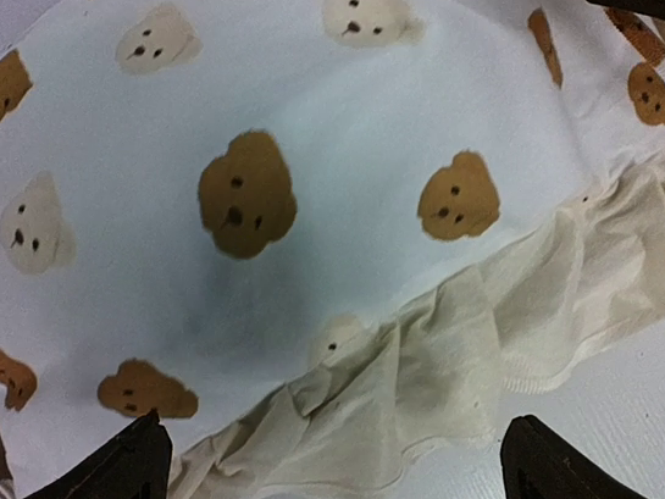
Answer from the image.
Question: is the point at (360,275) closer than 0.22 m to the camera
Options: Yes | No
Answer: Yes

Question: is the point at (419,220) closer than 0.1 m to the camera
Options: Yes | No
Answer: No

Question: is the point at (330,317) closer than 0.09 m to the camera
Options: Yes | No
Answer: No

Question: is the point at (227,321) closer than 0.09 m to the camera
Options: Yes | No
Answer: No

